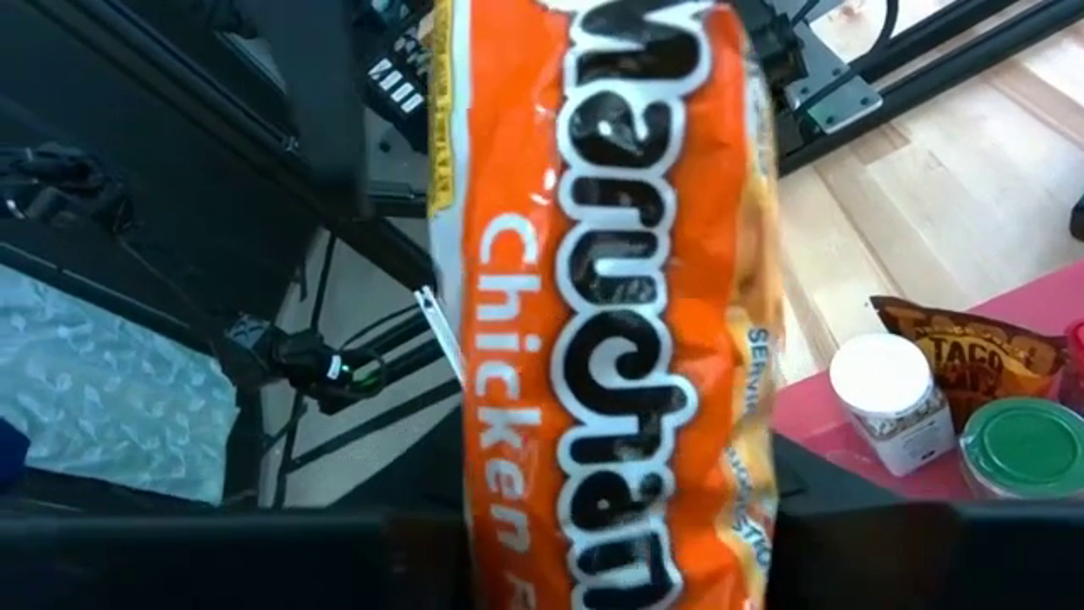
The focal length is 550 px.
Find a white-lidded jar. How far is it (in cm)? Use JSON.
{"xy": [890, 404], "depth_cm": 27.3}
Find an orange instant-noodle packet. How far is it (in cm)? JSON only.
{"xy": [619, 290], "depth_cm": 5.5}
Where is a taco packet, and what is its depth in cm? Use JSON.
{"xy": [949, 331], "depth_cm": 28.1}
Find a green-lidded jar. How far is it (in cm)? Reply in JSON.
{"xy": [1017, 449], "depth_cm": 23.4}
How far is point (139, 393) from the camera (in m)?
2.110
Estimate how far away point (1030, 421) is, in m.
0.237
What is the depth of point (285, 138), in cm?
44.9
